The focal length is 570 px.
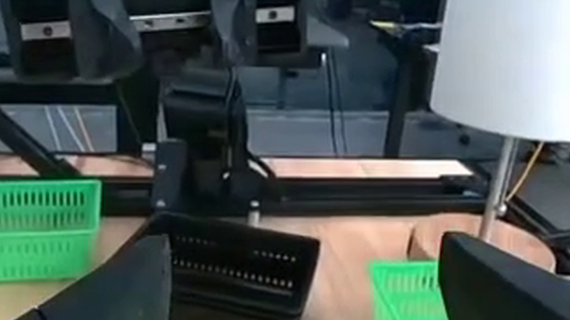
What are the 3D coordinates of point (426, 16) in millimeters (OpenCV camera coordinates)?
(903, -919, 3683)

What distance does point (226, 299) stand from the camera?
0.420 meters

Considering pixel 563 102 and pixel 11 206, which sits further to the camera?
pixel 11 206

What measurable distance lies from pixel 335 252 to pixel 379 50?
312.0cm

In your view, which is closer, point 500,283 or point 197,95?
point 500,283

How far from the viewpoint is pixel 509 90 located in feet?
1.568

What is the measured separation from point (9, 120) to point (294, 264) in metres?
0.343

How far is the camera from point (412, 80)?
283.4cm

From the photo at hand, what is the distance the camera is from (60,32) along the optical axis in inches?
12.78

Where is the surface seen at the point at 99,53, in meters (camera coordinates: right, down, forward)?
(-0.106, -0.061, 0.320)

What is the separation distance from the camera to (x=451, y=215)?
2.147 feet

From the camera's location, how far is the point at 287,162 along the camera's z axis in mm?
818

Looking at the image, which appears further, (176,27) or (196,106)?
(196,106)

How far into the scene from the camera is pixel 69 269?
0.516m

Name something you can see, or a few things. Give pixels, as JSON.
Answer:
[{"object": "black basket", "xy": [238, 280]}]

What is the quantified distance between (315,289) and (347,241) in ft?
0.336

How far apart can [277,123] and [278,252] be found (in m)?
2.973

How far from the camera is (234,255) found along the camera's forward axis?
1.694 ft
